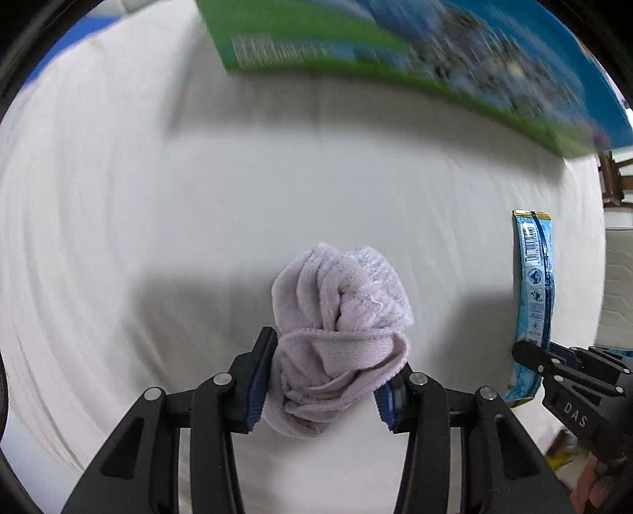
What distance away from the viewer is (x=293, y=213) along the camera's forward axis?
0.423 feet

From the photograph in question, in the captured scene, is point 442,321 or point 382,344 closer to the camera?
point 382,344

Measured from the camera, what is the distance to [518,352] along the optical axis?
4.63 inches

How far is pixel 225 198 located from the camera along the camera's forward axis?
12.7cm

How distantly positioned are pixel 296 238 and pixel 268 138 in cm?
6.2

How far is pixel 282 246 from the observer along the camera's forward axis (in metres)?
0.13

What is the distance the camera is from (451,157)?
132 millimetres

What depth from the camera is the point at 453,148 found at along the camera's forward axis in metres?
0.13

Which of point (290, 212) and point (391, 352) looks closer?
point (391, 352)

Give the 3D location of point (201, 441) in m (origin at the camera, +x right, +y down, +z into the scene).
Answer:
(-0.029, 0.043, 0.044)

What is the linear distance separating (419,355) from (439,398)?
7.8 centimetres

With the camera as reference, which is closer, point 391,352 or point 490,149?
point 391,352

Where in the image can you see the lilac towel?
(340, 336)

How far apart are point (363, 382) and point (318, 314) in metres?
0.03

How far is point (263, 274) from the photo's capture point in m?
0.13

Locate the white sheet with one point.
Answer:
[158, 198]

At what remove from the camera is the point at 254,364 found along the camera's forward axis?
3.26 inches

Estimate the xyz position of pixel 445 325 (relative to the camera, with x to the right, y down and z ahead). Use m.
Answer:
(0.081, 0.036, 0.135)

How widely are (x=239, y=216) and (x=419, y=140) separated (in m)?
0.12
